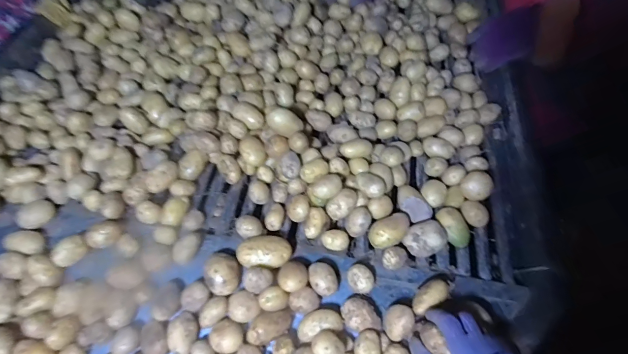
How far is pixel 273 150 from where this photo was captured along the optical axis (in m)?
0.57

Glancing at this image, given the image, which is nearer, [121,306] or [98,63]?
[121,306]

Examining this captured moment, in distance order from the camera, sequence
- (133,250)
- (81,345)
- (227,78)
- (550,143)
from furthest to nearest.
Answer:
(550,143), (227,78), (133,250), (81,345)

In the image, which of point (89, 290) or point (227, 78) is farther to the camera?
point (227, 78)

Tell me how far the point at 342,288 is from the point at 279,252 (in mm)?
105

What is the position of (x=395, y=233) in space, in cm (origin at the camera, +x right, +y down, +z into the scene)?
(11.7, 8.1, 52.0)

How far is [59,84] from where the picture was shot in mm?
684

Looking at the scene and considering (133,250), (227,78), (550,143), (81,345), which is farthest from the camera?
(550,143)

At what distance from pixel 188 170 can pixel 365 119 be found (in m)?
0.32

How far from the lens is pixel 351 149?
0.58 meters

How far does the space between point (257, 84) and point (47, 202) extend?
0.40m

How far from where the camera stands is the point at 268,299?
0.47m

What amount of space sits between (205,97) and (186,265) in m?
0.30

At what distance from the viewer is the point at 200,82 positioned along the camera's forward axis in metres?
0.70

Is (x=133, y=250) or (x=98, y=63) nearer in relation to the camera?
(x=133, y=250)

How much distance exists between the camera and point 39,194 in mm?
555

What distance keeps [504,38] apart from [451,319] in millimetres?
467

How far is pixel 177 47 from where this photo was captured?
745mm

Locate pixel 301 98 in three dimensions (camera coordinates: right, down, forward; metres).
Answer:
(-0.023, -0.149, 0.694)

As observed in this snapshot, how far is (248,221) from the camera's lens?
53.5cm

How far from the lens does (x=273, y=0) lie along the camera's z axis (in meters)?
0.75

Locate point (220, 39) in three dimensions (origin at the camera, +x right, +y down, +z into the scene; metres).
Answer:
(-0.193, -0.284, 0.750)

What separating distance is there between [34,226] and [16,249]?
0.123 ft
